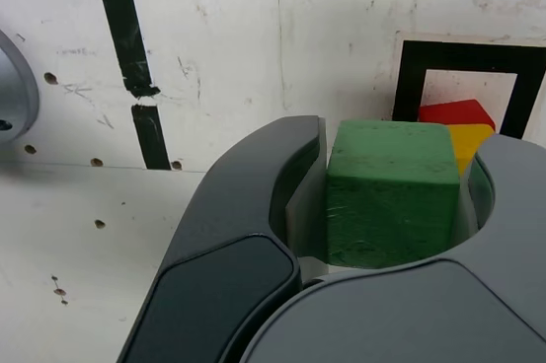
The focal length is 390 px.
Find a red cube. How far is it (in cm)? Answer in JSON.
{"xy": [452, 112], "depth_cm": 25.8}
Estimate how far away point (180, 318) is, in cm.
6.4
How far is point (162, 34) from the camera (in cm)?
25.1
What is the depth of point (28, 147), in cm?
30.1
